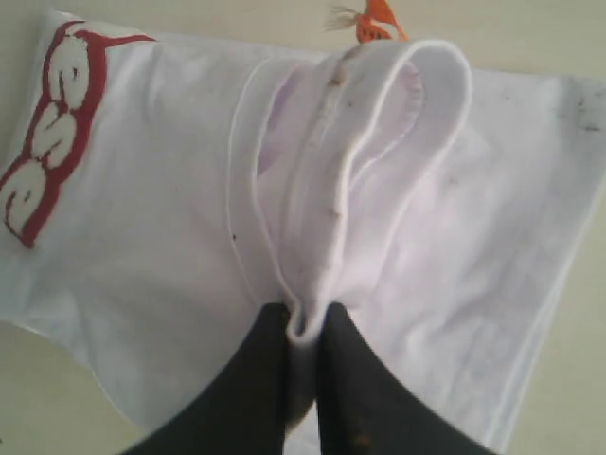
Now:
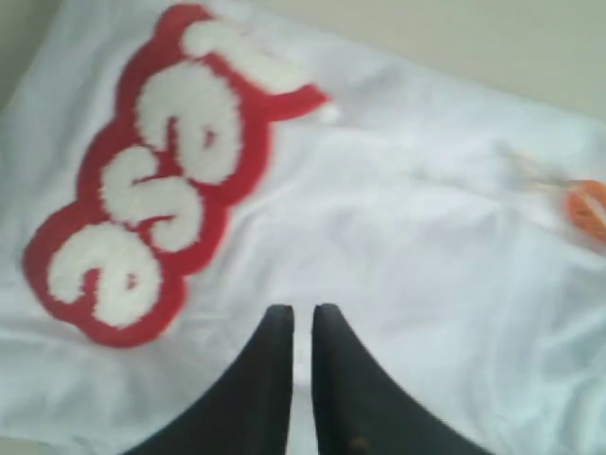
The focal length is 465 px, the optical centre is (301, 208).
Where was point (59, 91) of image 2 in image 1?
out of view
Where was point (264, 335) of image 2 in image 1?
on the gripper
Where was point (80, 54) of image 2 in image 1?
out of view
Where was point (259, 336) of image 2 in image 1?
on the gripper
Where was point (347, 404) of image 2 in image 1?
on the gripper
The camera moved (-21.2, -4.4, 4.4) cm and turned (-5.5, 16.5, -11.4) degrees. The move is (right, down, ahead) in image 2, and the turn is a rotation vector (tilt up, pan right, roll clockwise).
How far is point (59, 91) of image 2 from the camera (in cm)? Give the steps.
Same point in image 1: out of view, so can't triangulate
Estimated depth ≈ 20.8 cm
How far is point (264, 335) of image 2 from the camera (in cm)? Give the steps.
Same point in image 1: it moves with the camera, so can't triangulate
Estimated depth ≈ 9.7 cm
